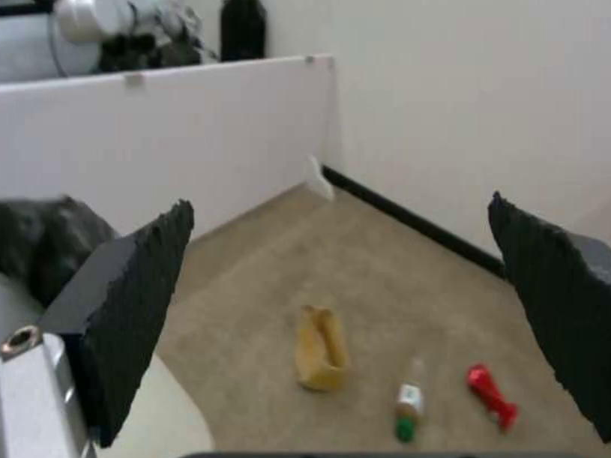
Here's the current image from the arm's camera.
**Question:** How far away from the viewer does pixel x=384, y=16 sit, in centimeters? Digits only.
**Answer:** 133.9

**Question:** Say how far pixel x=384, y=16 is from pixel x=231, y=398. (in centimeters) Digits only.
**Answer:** 111.9

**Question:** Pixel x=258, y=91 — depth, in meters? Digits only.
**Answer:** 1.183

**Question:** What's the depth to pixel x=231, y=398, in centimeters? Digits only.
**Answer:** 79.7

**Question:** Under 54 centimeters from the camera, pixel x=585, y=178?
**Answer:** Nope

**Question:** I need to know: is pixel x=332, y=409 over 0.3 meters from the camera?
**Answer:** Yep

